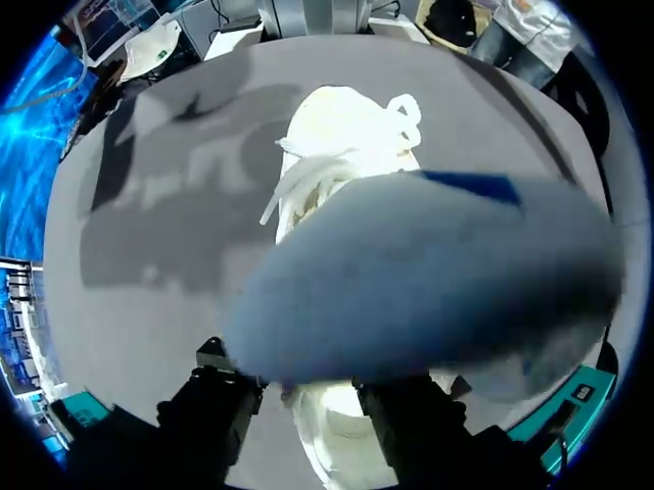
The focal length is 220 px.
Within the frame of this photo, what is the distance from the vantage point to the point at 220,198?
0.180m

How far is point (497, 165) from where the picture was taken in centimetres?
17.1

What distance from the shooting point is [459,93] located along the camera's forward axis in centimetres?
18.2

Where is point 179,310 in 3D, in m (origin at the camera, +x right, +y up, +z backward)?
(-0.138, -0.065, -0.172)

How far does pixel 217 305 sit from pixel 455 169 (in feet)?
0.841

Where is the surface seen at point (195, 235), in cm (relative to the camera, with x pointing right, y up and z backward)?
(-11.6, 0.8, -17.8)

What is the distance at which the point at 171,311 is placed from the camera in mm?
173

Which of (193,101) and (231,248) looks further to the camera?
(193,101)

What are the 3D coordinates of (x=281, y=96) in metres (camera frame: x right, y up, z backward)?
(-0.041, 0.157, -0.188)

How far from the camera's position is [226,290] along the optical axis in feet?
0.565

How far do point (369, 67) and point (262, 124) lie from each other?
0.484 feet

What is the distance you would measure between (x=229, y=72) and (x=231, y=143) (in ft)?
0.421

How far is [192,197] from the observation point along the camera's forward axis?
182 millimetres

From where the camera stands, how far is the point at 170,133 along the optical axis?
193mm

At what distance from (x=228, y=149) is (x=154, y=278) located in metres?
0.154

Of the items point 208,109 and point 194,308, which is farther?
point 208,109

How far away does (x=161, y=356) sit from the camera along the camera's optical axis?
16.8 cm

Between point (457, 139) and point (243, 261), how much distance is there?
24.5cm

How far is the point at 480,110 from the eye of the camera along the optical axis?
17.9cm

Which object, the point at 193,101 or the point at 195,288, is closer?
the point at 195,288

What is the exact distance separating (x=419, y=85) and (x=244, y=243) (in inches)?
10.28
